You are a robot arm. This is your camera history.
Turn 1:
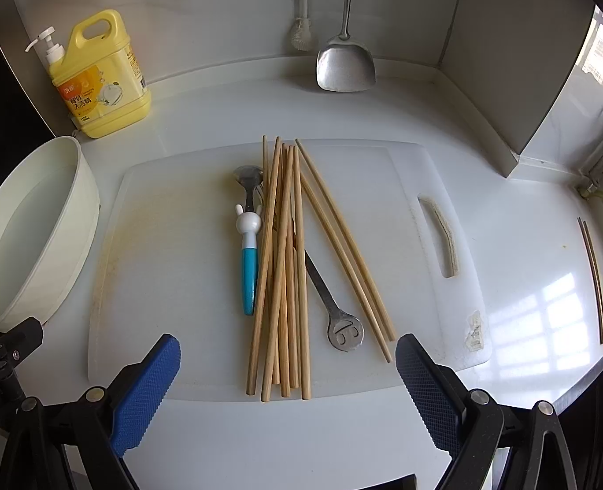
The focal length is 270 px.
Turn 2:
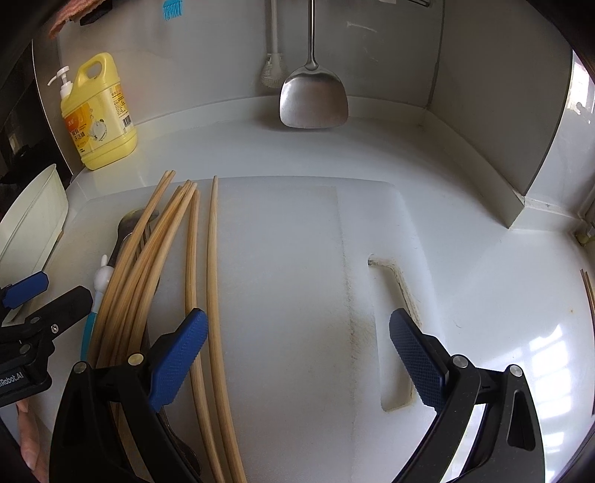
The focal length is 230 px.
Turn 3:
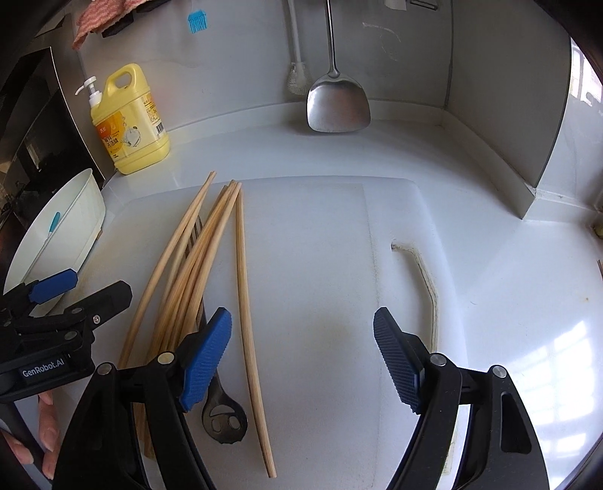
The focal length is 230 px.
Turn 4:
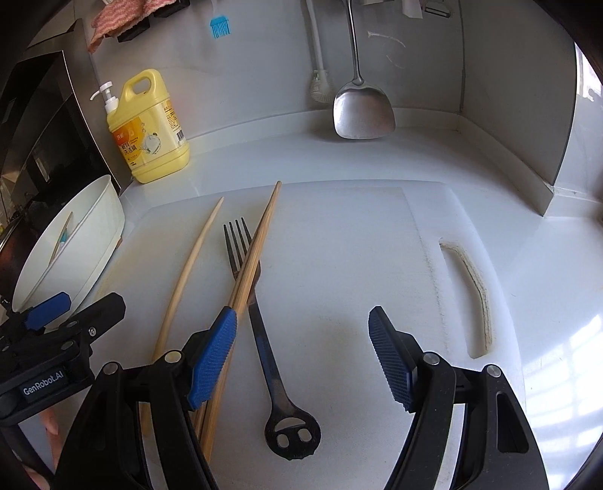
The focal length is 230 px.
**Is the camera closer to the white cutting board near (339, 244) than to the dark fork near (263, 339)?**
Nope

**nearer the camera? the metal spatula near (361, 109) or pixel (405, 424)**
Pixel (405, 424)

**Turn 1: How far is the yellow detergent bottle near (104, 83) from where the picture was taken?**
10.7 inches

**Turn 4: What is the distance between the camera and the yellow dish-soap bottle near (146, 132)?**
11.7 inches

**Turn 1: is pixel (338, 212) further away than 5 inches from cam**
Yep

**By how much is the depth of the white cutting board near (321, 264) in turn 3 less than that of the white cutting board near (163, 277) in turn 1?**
2.4 inches

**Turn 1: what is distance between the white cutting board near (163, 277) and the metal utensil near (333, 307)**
6.1 inches

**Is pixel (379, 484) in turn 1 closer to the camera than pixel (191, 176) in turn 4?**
Yep

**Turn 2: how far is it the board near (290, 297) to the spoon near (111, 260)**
5.1 inches

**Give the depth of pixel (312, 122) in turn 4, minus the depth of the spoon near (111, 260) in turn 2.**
9.7 inches

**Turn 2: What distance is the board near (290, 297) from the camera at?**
5.1 inches

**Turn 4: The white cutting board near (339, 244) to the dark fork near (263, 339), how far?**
3.5 inches

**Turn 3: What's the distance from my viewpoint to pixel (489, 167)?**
9.2 inches

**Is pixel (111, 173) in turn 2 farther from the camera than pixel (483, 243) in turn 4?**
Yep

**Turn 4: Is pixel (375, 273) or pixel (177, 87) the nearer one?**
Pixel (375, 273)

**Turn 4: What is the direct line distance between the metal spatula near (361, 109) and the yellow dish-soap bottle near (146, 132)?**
14.3 inches

